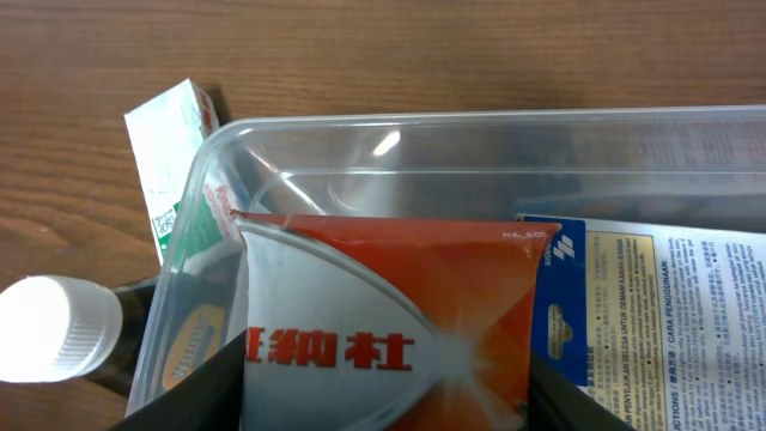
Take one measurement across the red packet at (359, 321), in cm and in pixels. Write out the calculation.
Real size ≈ 5.3 cm
Endpoints: (248, 321), (531, 323)
Size in the image = √((531 − 248)² + (323 − 321)²) = 283 px
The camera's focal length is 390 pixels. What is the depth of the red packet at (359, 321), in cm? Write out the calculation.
Depth = focal length × real size ÷ size in the image = 390 × 5.3 ÷ 283 = 7.3 cm
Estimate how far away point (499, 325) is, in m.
0.07
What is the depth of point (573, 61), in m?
0.24
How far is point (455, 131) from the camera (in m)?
0.13
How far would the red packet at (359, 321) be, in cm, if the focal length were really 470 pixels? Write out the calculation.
Depth = focal length × real size ÷ size in the image = 470 × 5.3 ÷ 283 = 8.8 cm
